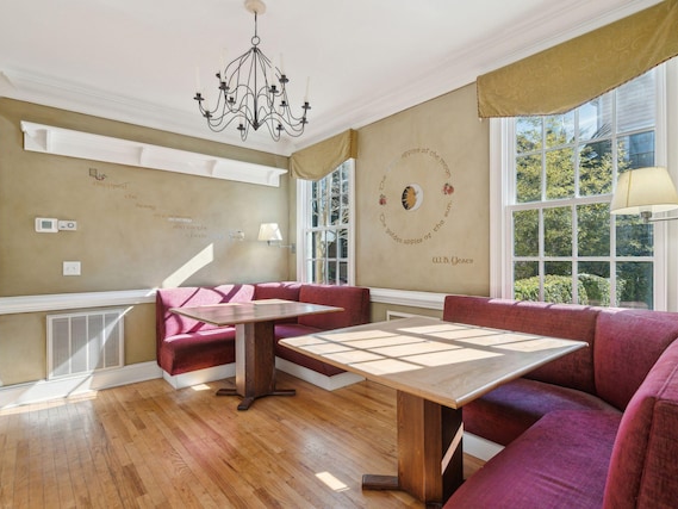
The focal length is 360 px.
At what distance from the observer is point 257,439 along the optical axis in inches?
96.5

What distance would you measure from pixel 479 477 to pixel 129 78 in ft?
12.7

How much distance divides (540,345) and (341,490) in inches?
50.5

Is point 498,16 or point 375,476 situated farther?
point 498,16

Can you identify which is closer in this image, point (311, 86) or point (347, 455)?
point (347, 455)

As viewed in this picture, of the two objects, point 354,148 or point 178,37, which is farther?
point 354,148

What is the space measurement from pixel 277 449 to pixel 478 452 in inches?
49.1

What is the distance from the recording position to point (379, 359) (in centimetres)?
159

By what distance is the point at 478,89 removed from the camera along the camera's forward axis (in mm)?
2741

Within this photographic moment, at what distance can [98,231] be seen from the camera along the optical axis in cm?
361

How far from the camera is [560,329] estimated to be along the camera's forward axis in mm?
2142

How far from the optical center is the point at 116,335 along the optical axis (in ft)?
11.8

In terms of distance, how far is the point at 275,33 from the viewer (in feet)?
8.47

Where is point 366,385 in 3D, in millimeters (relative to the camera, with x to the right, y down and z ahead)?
(263, 1235, 3389)

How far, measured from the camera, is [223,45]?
8.90 feet

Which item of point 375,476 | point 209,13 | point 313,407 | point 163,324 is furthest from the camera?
point 163,324

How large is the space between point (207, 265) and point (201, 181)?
0.97m

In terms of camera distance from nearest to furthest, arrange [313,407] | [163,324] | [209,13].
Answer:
[209,13], [313,407], [163,324]

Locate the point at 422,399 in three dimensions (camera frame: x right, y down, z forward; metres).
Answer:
(0.39, 0.68, 1.67)

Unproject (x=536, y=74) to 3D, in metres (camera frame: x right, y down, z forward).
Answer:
(1.37, -1.25, 2.45)

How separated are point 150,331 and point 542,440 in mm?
3647

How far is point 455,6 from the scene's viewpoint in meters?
2.28

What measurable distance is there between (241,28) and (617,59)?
240cm
